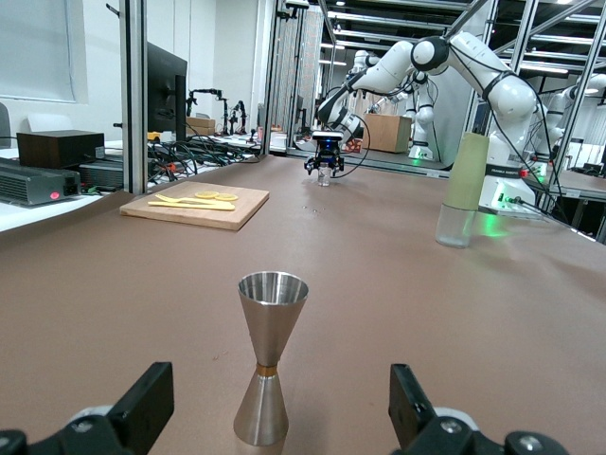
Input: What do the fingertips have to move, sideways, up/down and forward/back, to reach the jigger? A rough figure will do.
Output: 3 centimeters to the left, 9 centimeters down, 9 centimeters forward.
